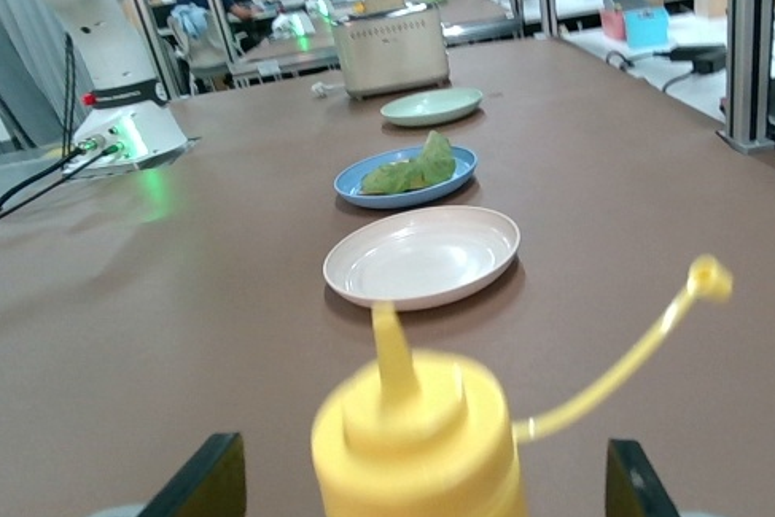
Query: Lateral shift needed to align the end effector with the bottle at x=416, y=463? In centimetres, please. Use signs: + is right.
Result: -0.4
